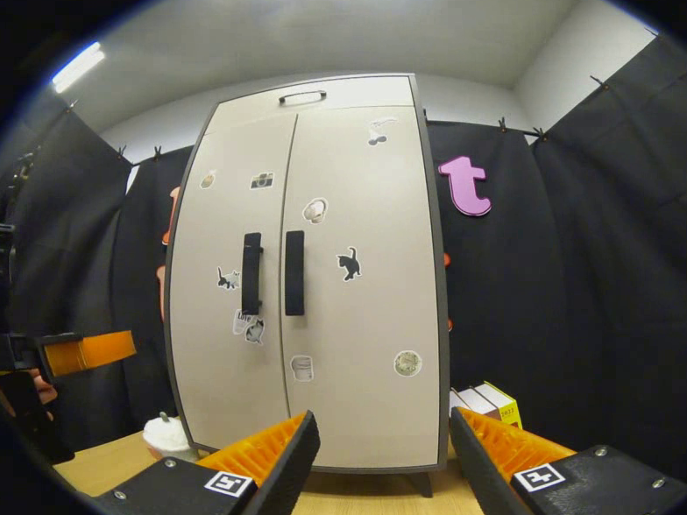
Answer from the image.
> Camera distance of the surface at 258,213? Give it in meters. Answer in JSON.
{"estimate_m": 0.482}
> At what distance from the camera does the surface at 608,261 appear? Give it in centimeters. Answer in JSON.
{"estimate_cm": 56.7}
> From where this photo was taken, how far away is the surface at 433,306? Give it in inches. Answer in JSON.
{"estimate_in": 16.0}
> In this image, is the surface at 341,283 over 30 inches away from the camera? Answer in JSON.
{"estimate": false}
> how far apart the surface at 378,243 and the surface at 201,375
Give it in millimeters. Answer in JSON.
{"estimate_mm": 425}
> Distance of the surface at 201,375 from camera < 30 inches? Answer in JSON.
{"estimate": true}
